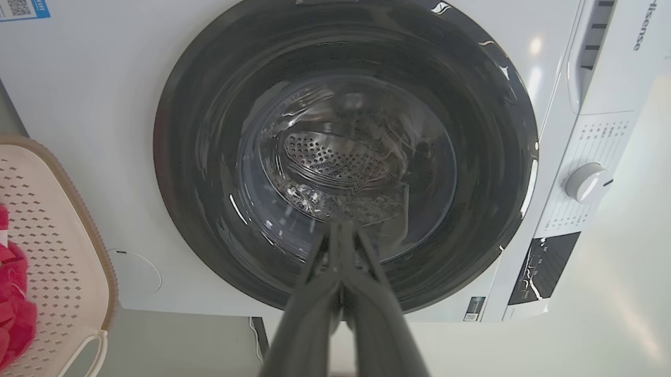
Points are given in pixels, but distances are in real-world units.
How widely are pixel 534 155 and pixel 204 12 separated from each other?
464mm

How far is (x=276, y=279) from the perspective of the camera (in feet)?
1.962

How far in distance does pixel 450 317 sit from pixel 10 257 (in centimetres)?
71.6

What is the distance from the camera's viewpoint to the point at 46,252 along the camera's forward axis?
0.476 metres

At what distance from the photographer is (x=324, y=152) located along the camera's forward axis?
557mm

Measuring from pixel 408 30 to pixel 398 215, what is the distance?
28.4 centimetres

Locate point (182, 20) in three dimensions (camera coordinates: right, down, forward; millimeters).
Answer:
(-188, -207, 431)

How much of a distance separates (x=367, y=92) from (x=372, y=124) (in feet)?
0.179

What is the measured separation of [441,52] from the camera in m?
0.410

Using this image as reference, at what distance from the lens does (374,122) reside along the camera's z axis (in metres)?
0.507

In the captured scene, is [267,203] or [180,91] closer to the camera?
[180,91]

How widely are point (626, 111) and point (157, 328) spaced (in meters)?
1.058

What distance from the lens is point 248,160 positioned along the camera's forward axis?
533mm

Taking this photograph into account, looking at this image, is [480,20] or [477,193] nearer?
[480,20]

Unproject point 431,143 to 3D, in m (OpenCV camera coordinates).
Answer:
(0.135, -0.064, 0.487)

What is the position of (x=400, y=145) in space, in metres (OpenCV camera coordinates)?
(0.097, -0.064, 0.515)

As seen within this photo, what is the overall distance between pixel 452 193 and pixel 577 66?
8.98 inches

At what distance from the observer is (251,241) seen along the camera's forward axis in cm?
58.3

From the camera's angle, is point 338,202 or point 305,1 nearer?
point 305,1

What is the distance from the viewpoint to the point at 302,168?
57.0cm

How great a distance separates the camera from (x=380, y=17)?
40.2 centimetres
